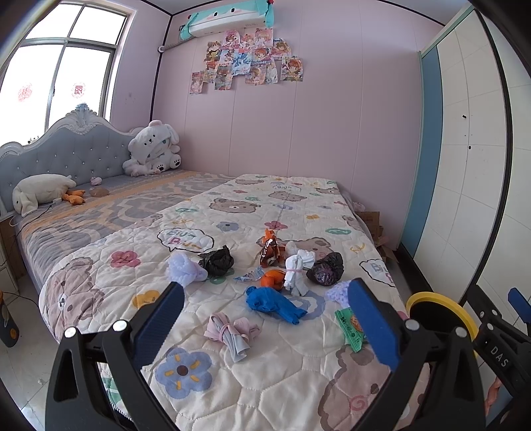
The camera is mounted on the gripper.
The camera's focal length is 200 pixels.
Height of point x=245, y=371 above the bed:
0.000 m
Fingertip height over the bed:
0.173 m
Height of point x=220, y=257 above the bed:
0.030 m
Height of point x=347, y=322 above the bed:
0.023 m
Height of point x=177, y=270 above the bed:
0.037 m
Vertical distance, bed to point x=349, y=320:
0.025 m
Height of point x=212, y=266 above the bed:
0.016 m
